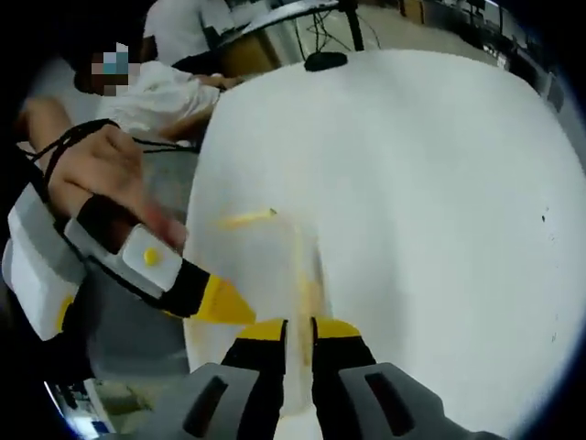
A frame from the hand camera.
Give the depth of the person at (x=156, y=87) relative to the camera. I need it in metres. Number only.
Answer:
0.473
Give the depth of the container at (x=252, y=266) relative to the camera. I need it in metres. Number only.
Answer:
0.230
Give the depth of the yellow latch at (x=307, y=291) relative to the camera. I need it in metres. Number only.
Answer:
0.200
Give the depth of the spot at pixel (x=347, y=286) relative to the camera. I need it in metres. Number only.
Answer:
0.189
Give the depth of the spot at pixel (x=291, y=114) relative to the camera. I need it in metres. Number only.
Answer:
0.295
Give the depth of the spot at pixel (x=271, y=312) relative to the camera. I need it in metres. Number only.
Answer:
0.205
